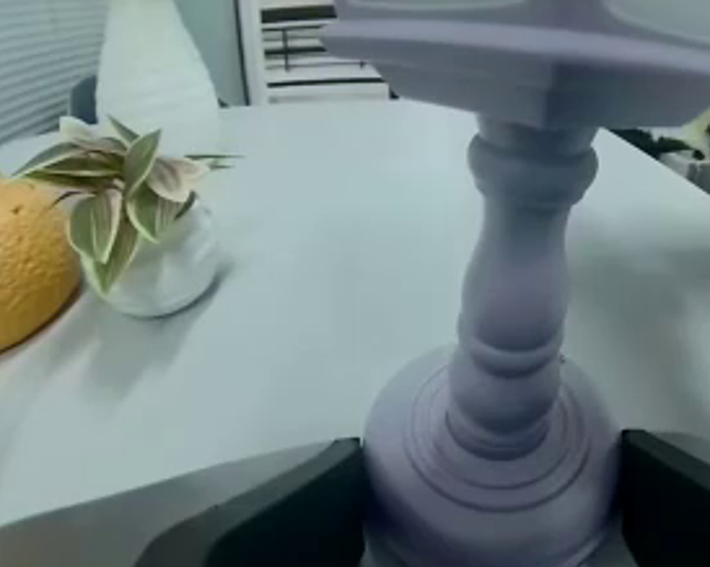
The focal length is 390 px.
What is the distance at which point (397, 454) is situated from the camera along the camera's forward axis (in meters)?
0.089

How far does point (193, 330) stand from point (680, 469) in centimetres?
18.0

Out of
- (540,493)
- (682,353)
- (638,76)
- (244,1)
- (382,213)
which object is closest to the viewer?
(638,76)

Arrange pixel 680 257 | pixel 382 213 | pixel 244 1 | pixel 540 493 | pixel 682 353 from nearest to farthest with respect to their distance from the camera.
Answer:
pixel 540 493 < pixel 682 353 < pixel 680 257 < pixel 382 213 < pixel 244 1

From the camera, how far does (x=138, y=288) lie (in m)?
0.165

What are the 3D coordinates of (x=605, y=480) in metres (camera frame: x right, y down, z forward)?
(0.054, 0.049, 0.074)

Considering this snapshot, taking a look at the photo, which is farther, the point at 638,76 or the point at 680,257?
the point at 680,257

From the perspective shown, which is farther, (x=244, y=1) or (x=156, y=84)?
(x=244, y=1)

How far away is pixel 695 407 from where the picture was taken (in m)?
0.101

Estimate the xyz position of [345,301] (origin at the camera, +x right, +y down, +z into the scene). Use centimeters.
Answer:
(-0.4, 0.8, 18.1)

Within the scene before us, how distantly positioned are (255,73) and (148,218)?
216.5cm

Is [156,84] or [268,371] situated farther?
[156,84]

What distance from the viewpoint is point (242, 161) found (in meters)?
0.363

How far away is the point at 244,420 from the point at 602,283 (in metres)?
0.166

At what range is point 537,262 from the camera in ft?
0.183

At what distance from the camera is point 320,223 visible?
0.244 metres

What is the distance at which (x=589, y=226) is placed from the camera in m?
0.209

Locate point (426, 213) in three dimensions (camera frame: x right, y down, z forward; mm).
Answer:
(43, -44, 242)

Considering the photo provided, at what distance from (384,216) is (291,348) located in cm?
11.6

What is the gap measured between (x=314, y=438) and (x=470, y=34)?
122mm

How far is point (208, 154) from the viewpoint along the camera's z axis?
344mm

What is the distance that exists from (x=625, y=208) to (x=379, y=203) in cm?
17.6

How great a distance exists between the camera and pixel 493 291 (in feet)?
0.198
